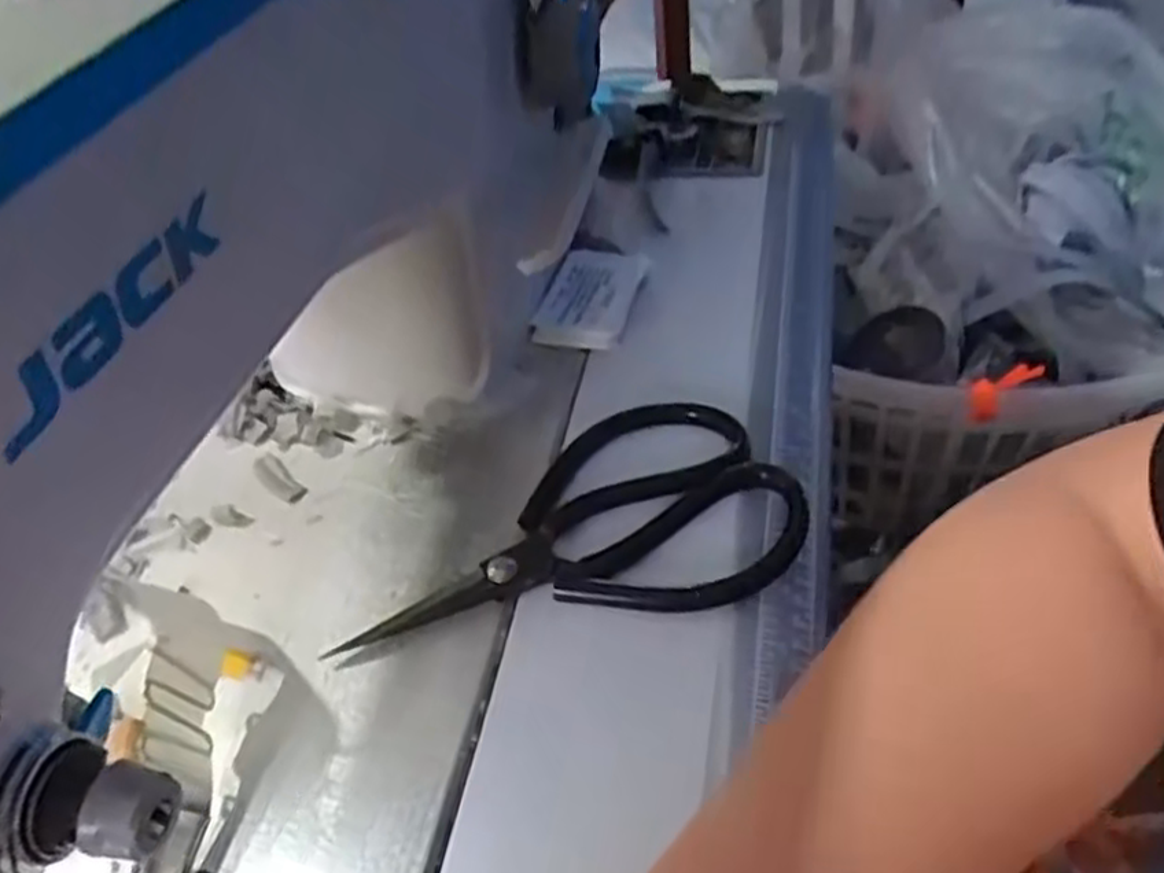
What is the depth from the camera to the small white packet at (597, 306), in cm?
48.6
